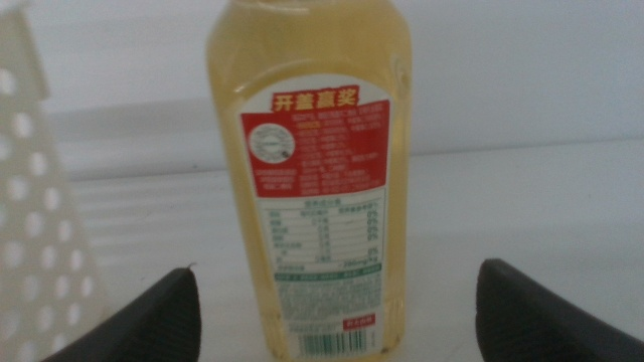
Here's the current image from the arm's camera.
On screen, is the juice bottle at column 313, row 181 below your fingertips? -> no
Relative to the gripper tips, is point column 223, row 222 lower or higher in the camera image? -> higher
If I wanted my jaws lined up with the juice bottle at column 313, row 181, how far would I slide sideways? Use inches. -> left by 0.3
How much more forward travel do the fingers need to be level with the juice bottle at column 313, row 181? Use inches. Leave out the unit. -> 1.1
